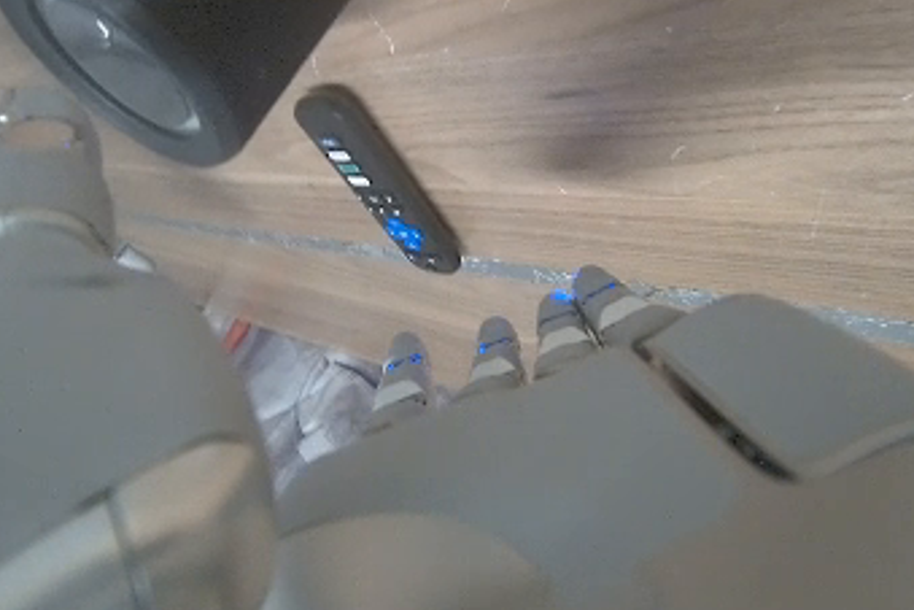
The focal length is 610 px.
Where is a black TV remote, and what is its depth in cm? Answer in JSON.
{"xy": [335, 120], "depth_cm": 30.5}
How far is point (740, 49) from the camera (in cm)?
19.3
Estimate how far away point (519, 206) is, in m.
0.322
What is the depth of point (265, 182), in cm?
45.7
